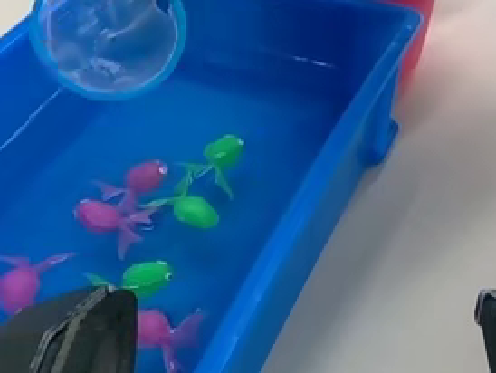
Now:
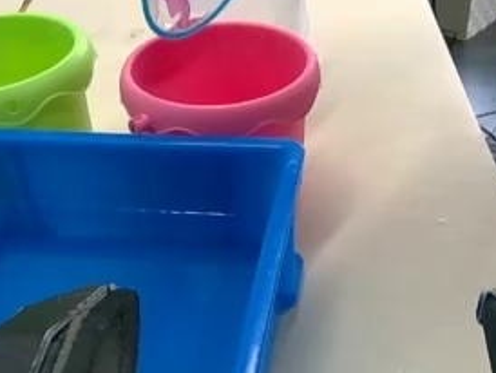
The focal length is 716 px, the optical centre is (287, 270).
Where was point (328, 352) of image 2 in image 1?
[397, 210]
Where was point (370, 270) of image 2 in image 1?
[458, 153]
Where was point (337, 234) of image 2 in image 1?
[437, 116]
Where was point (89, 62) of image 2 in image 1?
out of view
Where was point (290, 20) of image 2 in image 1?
out of view
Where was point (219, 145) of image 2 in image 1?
[346, 1]
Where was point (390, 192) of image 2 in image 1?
out of view
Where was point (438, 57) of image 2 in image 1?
out of view
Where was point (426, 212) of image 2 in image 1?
out of view
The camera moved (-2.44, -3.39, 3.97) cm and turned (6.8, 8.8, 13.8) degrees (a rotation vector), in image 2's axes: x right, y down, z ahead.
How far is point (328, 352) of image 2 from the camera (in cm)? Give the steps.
Same point in image 1: (397, 210)
Lens distortion: small
Corrected for the turn = (397, 210) rotated by (-6.8, -8.8, -13.8) degrees = (280, 284)
Disparity in y = 284 − 352 = -68 px
Pixels from centre = 284 − 270 = 14 px
Depth = (focal length × move down − pixels from centre × move ahead) / disparity = (716 × (-3.39) − 14 × 3.97) / (-68) = (-2427.24 − 55.58) / (-68) = -2482.82 / (-68) = 36.5 cm
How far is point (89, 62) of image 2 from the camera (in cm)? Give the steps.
Same point in image 1: out of view, so can't triangulate
Depth by eye ≈ 40.9 cm
